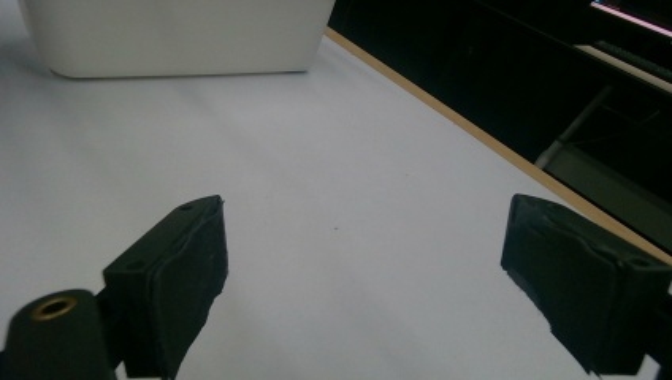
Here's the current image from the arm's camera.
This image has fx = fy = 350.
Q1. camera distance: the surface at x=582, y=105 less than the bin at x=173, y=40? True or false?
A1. false

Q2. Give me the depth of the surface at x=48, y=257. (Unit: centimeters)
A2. Estimated at 17.0 centimeters.

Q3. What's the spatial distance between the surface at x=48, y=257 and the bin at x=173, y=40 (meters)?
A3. Roughly 0.208 meters.

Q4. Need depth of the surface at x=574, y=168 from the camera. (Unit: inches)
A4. The camera is 59.5 inches from the surface at x=574, y=168.

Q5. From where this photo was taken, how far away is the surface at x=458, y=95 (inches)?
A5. Estimated at 61.7 inches.

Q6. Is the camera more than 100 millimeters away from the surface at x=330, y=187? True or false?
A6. true

